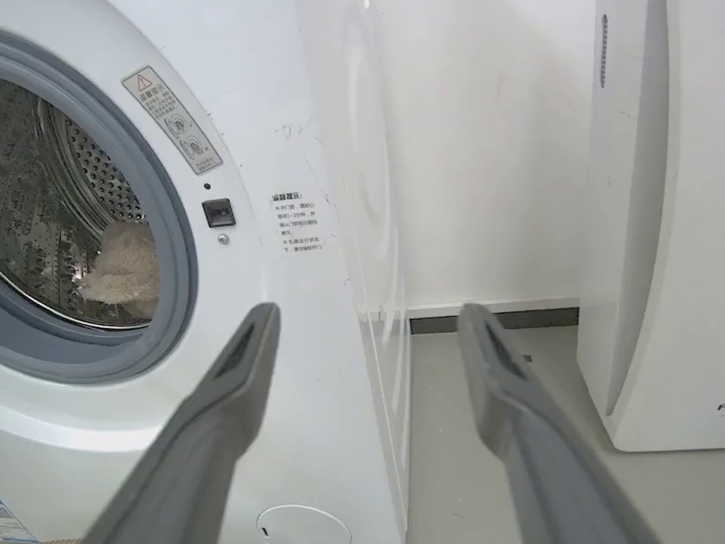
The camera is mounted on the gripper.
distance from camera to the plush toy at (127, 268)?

It's 61.4 cm away.

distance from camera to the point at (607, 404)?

It's 63.5 cm away.

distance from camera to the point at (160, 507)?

It's 6.1 cm away.

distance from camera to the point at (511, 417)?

It's 8.3 cm away.

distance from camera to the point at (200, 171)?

It's 35.0 cm away.

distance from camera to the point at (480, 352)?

It's 9.6 cm away.

